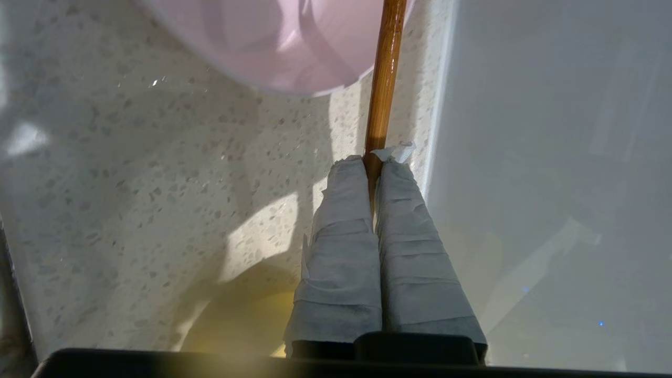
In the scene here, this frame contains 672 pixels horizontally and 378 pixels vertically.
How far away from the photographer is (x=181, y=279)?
150mm

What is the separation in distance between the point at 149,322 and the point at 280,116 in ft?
0.36

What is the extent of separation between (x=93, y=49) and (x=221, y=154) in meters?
0.06

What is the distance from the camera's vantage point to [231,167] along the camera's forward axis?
153 mm

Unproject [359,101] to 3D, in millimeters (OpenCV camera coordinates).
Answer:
(14, -49, 196)

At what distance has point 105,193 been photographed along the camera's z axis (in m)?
0.12

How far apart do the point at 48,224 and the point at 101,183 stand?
21mm

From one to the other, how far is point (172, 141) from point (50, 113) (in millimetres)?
38

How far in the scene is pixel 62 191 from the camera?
11.4 cm

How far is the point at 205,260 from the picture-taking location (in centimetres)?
15.6

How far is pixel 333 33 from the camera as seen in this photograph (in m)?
0.14

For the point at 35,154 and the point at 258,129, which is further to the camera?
the point at 258,129

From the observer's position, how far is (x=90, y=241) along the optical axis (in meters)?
0.12

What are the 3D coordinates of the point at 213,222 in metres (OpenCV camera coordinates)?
(-0.056, 0.017, 0.154)

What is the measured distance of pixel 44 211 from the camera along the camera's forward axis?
0.11m

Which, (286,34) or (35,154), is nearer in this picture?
(35,154)

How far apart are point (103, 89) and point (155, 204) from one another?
0.05m

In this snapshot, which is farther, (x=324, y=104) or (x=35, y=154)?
(x=324, y=104)

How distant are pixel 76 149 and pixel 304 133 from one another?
0.316ft

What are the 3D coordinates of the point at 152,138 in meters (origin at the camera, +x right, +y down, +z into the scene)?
(-0.070, -0.018, 0.128)

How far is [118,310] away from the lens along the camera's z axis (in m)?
0.14
